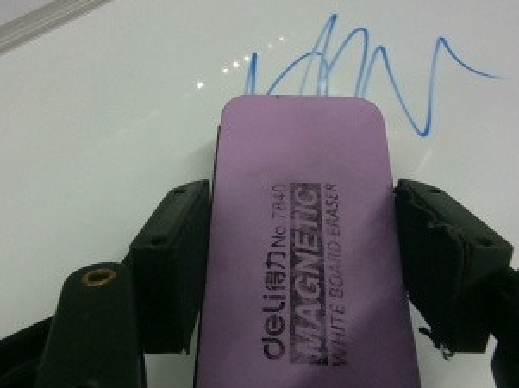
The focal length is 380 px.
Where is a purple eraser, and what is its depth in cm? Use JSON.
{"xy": [306, 340], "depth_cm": 7.7}
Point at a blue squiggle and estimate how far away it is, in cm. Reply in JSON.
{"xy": [326, 61], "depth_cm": 16.5}
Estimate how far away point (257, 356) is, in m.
0.075
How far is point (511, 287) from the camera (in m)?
0.067
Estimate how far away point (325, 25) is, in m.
0.175
